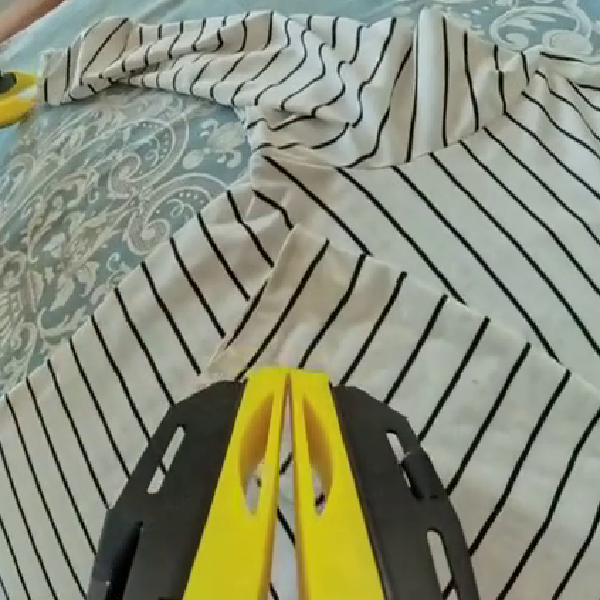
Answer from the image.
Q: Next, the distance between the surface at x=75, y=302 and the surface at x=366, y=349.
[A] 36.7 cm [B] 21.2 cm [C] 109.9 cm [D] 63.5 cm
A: B
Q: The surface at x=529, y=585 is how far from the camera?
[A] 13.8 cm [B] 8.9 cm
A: A
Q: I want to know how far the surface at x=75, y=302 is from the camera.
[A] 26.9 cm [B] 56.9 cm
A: A
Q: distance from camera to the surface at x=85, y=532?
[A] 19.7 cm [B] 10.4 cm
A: A
